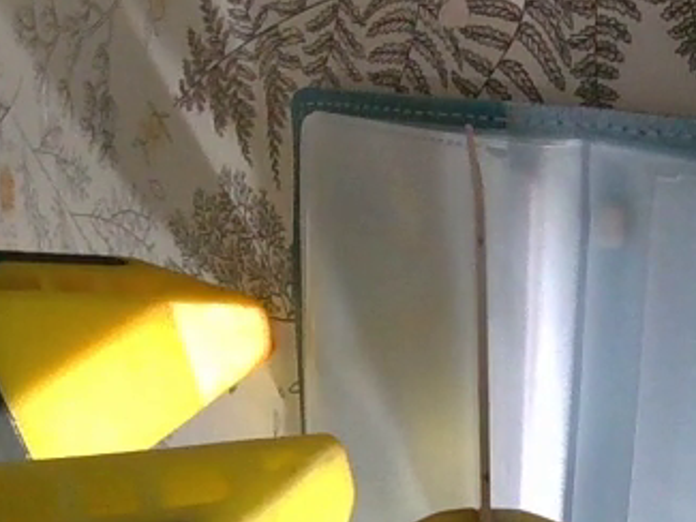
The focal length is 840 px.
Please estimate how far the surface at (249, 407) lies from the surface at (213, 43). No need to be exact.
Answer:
91 millimetres
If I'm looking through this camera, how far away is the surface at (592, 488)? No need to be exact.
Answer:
123 millimetres
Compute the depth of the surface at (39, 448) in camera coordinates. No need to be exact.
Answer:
191 millimetres
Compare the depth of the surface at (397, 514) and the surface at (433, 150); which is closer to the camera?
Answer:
The surface at (433, 150)
